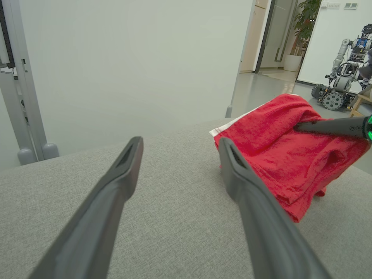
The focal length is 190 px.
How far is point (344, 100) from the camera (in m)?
2.079
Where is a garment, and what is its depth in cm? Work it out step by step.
Location: (287, 155)
Opposite edges: (254, 109), (331, 181)
Span in pixels = √((331 − 254)² + (181 − 109)²) = 105 px
Real span ≈ 13.6 cm
Distance from the camera = focal length × real span ÷ span in pixels = 190 × 13.6 ÷ 105 = 24.6 cm
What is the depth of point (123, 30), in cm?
61.1
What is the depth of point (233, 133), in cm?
29.3
